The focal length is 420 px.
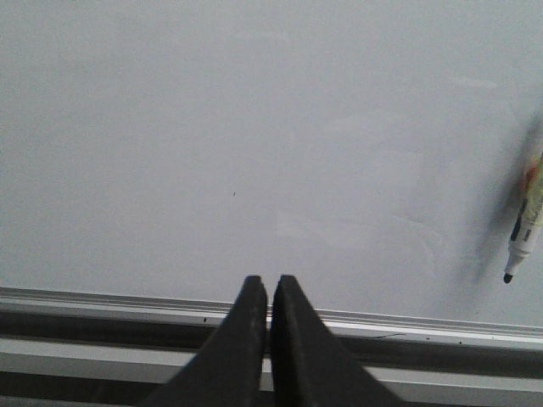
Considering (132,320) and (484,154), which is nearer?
(484,154)

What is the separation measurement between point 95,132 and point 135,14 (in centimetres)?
7.5

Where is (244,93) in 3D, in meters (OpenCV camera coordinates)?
(-0.017, -0.057, 0.254)

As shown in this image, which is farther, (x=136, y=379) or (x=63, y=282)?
(x=136, y=379)

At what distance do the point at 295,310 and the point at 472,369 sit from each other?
1.030 feet

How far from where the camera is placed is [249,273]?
296mm

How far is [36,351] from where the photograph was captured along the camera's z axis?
31.2cm

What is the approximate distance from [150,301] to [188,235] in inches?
2.38

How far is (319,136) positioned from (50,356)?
25.2 cm

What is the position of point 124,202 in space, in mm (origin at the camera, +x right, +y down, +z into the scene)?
(-98, 10, 277)

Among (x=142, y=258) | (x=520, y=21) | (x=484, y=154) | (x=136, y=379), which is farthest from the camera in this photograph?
(x=136, y=379)

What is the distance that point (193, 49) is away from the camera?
24.6 centimetres

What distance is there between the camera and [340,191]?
27.6cm

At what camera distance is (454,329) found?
1.029 ft

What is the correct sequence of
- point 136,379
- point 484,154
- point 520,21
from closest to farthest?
point 520,21 → point 484,154 → point 136,379

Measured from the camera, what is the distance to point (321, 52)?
9.74 inches

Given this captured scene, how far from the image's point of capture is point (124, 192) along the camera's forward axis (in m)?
0.275

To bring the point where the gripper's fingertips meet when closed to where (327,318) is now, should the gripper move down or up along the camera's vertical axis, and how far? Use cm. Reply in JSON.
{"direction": "down", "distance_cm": 6.4}

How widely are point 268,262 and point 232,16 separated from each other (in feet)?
0.527

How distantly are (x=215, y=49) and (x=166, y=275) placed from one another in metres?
0.157

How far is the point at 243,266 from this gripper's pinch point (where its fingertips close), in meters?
0.180

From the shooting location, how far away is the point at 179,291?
0.983 feet

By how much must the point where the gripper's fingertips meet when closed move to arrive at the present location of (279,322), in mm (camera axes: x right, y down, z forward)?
(2, -3, -23)

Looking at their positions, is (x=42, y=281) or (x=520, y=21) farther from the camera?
(x=42, y=281)

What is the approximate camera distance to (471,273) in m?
0.298

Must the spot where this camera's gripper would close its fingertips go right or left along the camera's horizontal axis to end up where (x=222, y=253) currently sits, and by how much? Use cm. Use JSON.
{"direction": "left", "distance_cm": 3.4}

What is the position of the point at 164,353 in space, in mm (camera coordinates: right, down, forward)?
(-83, 128, 324)
